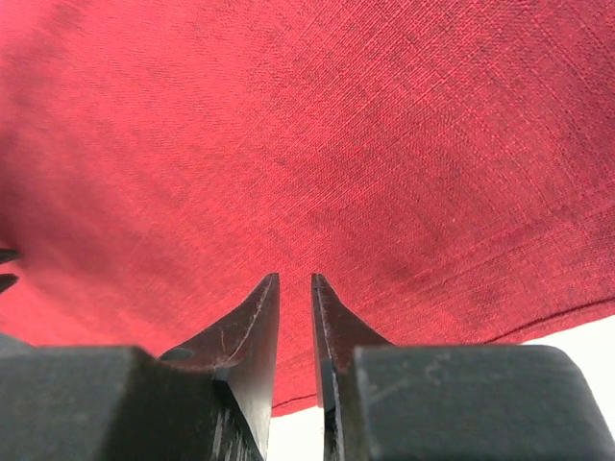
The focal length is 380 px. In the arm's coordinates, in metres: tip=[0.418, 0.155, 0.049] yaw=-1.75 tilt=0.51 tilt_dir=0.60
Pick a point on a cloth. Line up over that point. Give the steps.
Cloth: at (413, 151)
Where the gripper would land: (321, 243)
Offset right in the image ≈ 0.036 m
Offset up in the image ≈ 0.048 m
Image right, in the arm's axes = (cos(yaw), sin(yaw)) = (cos(-1.75), sin(-1.75)) = (-0.178, -0.984)
Image up, in the arm's axes = (-sin(yaw), cos(yaw)) = (0.984, -0.178)
Move = offset right · image right + offset up · image up = 0.036 · (-0.178, -0.984) + 0.048 · (0.984, -0.178) = (0.041, -0.044) m
Goal = tip + move = (0.418, 0.155) + (0.041, -0.044) = (0.459, 0.111) m
Distance to move = √(0.041² + (-0.044)²) = 0.060 m
Already lined up (within 0.02 m)? 0.060 ≥ 0.02, so no
